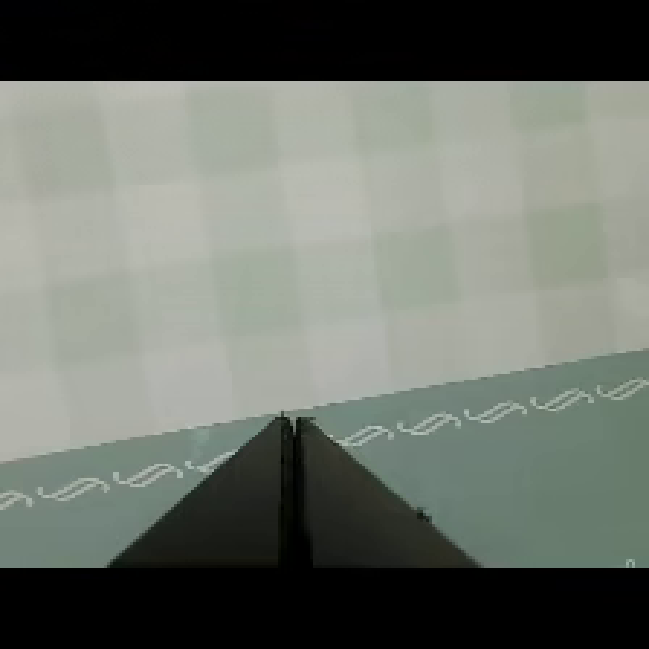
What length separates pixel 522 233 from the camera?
345mm

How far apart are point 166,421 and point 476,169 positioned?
19.4 centimetres

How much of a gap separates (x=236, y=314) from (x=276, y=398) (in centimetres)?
4.5

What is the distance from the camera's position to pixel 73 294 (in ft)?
1.063

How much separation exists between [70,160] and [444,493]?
23.9 cm

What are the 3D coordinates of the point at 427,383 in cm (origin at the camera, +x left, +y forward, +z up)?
(-6.1, 34.2, -2.4)

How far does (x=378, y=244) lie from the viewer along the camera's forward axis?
13.30 inches

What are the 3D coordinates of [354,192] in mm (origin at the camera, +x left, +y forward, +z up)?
(-25, 335, 69)

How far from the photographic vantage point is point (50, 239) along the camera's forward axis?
32.2 cm

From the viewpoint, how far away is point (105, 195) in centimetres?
32.4

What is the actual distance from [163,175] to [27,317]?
9.1cm

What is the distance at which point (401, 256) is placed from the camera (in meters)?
0.339

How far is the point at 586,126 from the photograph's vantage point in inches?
13.61

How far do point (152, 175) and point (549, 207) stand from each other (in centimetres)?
19.4

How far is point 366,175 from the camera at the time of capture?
1.101ft

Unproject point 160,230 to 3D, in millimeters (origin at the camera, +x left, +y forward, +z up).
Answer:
(66, 327, 49)

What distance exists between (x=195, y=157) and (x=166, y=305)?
71 mm

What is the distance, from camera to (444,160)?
33.9 centimetres
